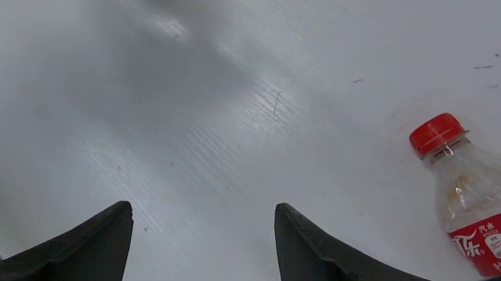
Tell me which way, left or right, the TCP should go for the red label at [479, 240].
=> right
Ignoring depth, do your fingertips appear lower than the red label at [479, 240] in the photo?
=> no
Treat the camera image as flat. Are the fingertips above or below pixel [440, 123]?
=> below
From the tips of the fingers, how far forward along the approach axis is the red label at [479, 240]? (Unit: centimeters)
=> roughly 1.9 cm
